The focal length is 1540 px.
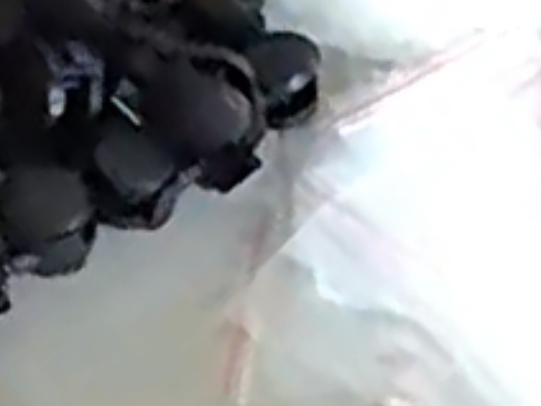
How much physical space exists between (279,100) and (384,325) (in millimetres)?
147

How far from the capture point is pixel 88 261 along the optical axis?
709 millimetres

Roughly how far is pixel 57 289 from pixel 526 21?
0.276 meters

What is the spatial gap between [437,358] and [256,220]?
0.118 metres

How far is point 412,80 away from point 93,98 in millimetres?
170

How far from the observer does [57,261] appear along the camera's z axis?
698 mm

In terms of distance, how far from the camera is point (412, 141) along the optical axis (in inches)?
29.71

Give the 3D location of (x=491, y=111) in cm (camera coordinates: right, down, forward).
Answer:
(11.1, -4.6, 76.7)

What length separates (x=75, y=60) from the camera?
711 millimetres

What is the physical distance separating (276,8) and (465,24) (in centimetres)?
10.1

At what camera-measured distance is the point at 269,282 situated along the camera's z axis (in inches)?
27.56

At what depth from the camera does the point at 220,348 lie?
681 mm

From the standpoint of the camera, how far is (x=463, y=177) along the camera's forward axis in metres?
0.742

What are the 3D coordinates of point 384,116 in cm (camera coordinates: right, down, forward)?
(5.7, -4.3, 76.5)

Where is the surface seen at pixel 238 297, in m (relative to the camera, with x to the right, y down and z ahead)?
(-0.014, 0.043, 0.699)

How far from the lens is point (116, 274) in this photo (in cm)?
70.7

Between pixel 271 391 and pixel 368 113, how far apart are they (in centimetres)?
16.7

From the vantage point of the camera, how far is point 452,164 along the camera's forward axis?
2.446 ft
